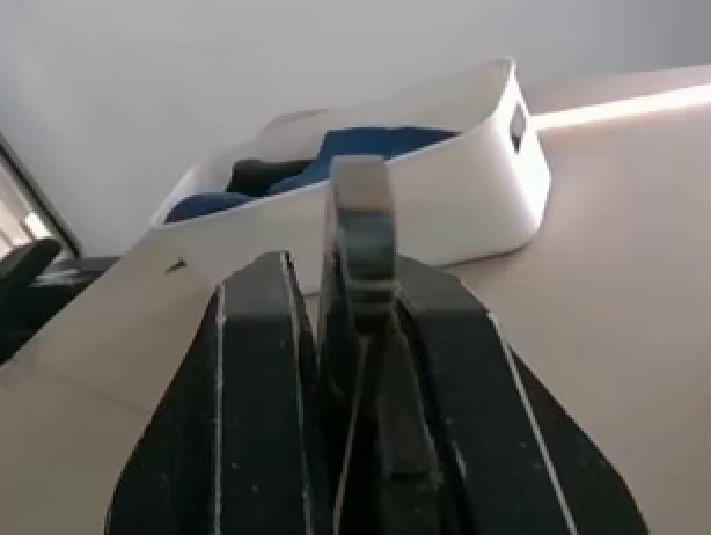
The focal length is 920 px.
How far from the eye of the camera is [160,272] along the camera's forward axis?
78.3 centimetres

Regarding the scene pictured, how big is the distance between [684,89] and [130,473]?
61.2 cm

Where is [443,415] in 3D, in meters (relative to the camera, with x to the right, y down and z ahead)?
(0.006, 0.011, 0.069)

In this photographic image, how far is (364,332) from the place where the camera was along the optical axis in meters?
0.069

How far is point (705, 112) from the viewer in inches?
22.78

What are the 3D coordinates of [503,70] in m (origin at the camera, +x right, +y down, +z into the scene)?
(0.086, -0.116, 0.548)

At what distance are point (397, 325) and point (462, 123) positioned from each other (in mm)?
511

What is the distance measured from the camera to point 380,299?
6.9cm

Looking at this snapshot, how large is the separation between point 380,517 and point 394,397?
1.0 centimetres

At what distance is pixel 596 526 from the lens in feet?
0.212

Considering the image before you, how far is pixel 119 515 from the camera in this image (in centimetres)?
6.4

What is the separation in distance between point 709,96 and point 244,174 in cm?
30.6

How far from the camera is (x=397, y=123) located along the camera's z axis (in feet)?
1.989

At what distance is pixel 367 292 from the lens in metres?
0.069

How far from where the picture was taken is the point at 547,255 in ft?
1.739

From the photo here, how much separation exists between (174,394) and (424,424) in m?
0.020

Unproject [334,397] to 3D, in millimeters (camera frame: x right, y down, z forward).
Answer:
(-2, 10, 72)
